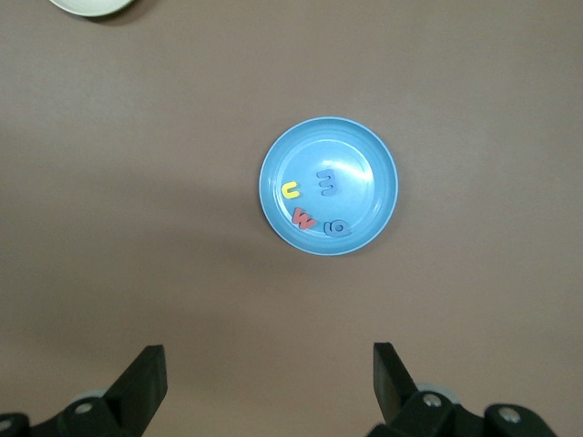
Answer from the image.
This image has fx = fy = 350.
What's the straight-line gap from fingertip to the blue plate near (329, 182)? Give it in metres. Roughly 0.376 metres.
